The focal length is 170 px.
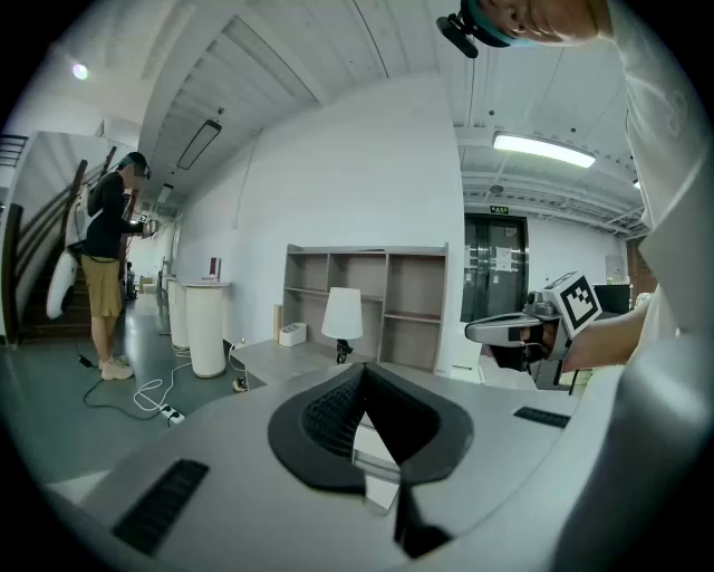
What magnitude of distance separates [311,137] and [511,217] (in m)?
3.530

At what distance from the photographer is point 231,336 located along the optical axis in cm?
145.9

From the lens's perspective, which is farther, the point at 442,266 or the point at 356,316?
the point at 442,266

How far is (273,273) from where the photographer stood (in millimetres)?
1207

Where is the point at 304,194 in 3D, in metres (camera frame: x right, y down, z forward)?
(-0.408, -0.653, 1.119)

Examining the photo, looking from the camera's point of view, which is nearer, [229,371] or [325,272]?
[325,272]

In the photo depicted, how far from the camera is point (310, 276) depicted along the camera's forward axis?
1.058 m

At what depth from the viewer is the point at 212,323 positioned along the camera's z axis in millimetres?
1058

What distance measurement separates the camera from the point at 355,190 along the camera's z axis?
964 mm

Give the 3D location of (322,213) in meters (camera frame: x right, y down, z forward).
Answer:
(-0.242, -0.462, 1.049)

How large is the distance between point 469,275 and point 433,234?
2742 millimetres

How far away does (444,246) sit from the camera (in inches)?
28.53

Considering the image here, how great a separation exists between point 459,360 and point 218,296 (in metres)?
1.935

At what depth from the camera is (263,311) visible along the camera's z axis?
124.5cm

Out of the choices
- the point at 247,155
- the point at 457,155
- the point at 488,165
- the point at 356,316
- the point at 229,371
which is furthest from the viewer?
the point at 488,165

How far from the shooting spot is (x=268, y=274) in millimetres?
1234

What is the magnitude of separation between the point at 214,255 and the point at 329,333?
2020mm
